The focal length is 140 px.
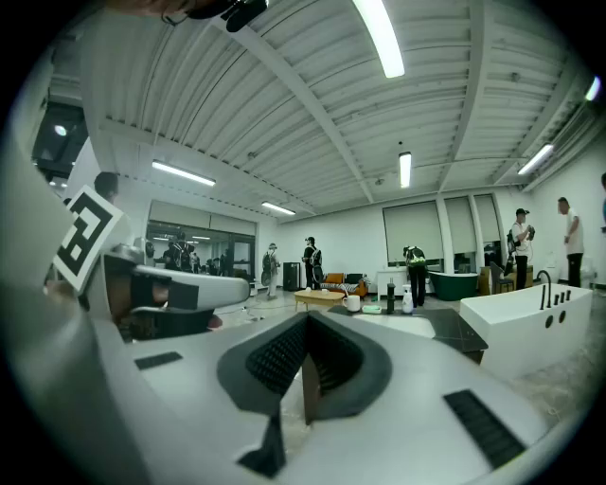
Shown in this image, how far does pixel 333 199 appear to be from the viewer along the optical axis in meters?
4.314

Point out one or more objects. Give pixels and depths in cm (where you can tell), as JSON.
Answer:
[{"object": "bottle", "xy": [406, 301], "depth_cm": 71.8}, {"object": "cup", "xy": [352, 304], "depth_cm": 85.6}, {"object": "bathtub", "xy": [525, 318]}]

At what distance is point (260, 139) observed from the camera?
191.5 cm

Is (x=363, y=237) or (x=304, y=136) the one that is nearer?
(x=304, y=136)

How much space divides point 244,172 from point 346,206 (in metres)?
3.125

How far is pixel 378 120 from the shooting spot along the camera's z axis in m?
1.518

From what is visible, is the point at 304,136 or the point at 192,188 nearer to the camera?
the point at 304,136

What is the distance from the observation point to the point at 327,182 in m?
3.310

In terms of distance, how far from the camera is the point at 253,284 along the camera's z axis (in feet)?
15.856

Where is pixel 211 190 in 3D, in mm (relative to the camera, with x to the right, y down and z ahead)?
(-2598, -1395, 3379)

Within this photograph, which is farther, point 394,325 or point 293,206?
point 293,206

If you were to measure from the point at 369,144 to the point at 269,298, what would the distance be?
449.4cm

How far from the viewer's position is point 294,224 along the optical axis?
579.7cm

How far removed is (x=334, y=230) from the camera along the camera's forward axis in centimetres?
484.8

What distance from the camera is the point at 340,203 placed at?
4558 mm

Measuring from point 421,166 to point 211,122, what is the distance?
3.754 metres

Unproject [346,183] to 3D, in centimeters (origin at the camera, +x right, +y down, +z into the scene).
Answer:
(98.0, -144.8, 332.8)

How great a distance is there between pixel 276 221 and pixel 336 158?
4.131m
